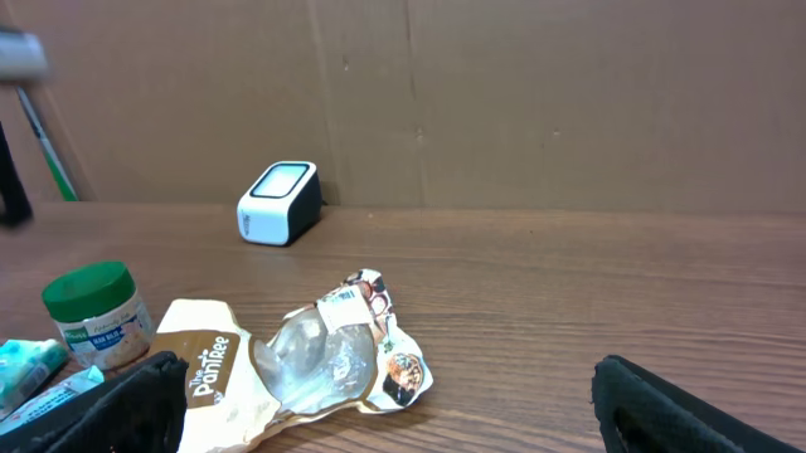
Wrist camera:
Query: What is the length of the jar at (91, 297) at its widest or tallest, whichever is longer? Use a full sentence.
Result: The real-world length of the jar at (91, 297) comes to approximately 98 mm.
